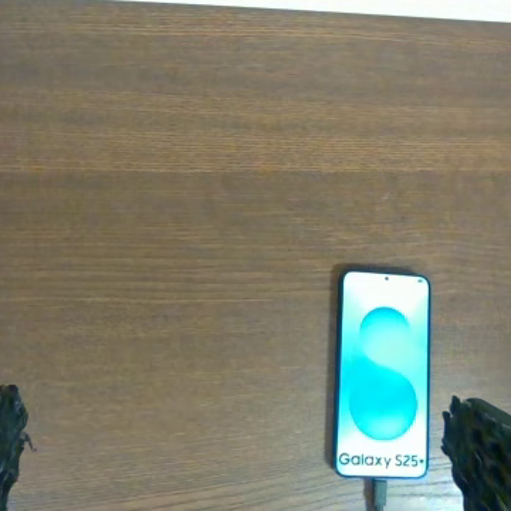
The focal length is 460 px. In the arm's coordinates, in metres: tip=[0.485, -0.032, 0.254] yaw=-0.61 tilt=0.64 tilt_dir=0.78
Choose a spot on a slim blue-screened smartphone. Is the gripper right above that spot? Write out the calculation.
Slim blue-screened smartphone: at (386, 297)
Where the gripper would land: (196, 360)
Offset right in the picture ≈ 0.152 m
Offset up in the picture ≈ 0.050 m
Picture right, in the arm's axes = (cos(yaw), sin(yaw)) = (cos(-0.61), sin(-0.61)) = (0.820, -0.573)
Picture up, in the arm's axes = (-sin(yaw), cos(yaw)) = (0.573, 0.820)
Move = offset right × picture right + offset up × picture up = 0.152 × (0.820, -0.573) + 0.050 × (0.573, 0.820) = (0.153, -0.046) m
Goal = tip + move = (0.485, -0.032) + (0.153, -0.046) = (0.638, -0.078) m
Length of the move = √(0.153² + (-0.046)²) = 0.160 m
Lined up (within 0.02 m)? 0.160 ≥ 0.02, so no
